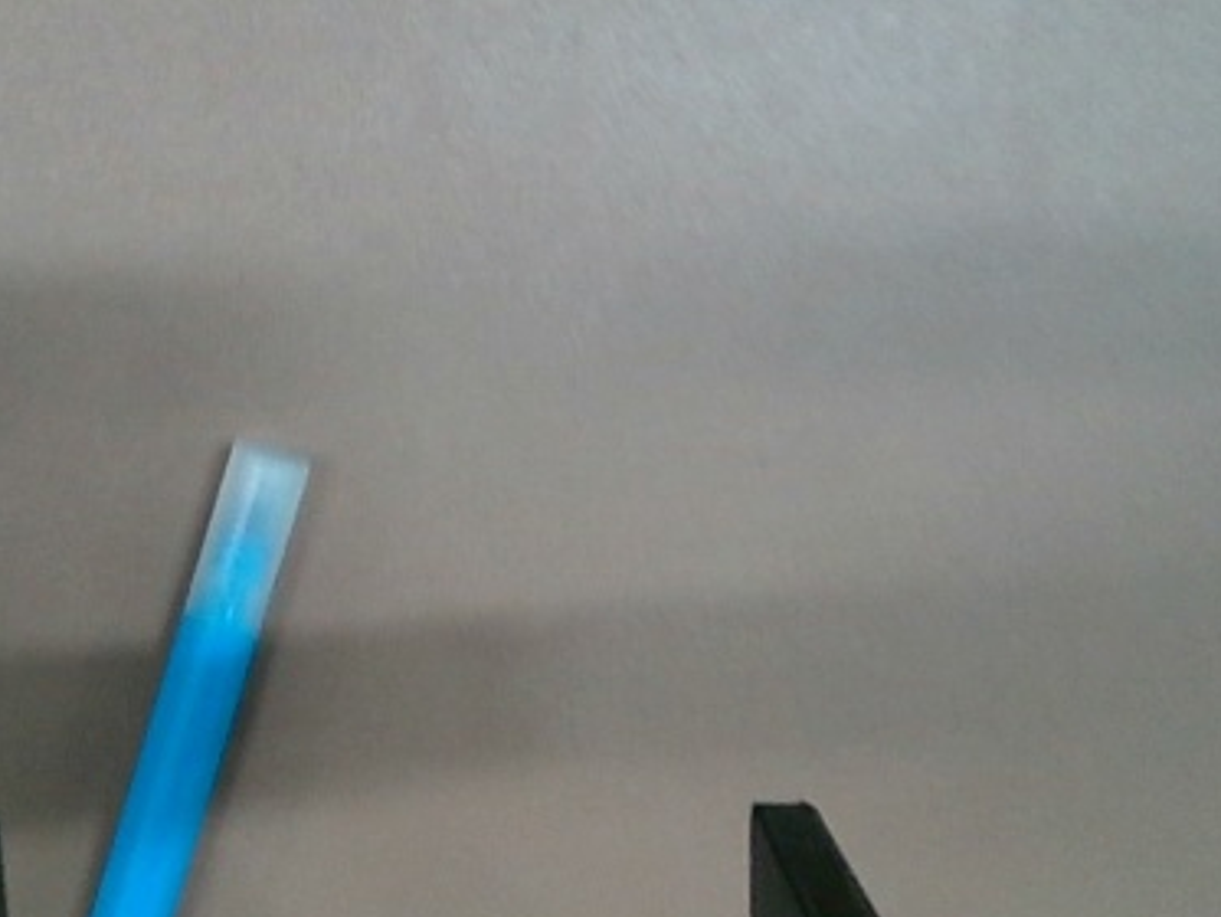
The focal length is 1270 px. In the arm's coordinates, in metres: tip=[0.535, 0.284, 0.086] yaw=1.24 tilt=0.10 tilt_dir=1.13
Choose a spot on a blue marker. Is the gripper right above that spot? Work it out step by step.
Blue marker: pixel (184, 771)
Where the gripper would land: (359, 607)
Offset right in the image ≈ -0.035 m
Offset up in the image ≈ -0.029 m
Image right, in the arm's axes = (cos(yaw), sin(yaw)) = (cos(1.24), sin(1.24)) = (0.325, 0.946)
Image up, in the arm's axes = (-sin(yaw), cos(yaw)) = (-0.946, 0.325)
Move = offset right × image right + offset up × image up = -0.035 × (0.325, 0.946) + (-0.029) × (-0.946, 0.325) = (0.016, -0.043) m
Goal = tip + move = (0.535, 0.284) + (0.016, -0.043) = (0.551, 0.241) m
Length of the move = √(0.016² + (-0.043)²) = 0.046 m
Lined up (within 0.02 m)? 0.046 ≥ 0.02, so no
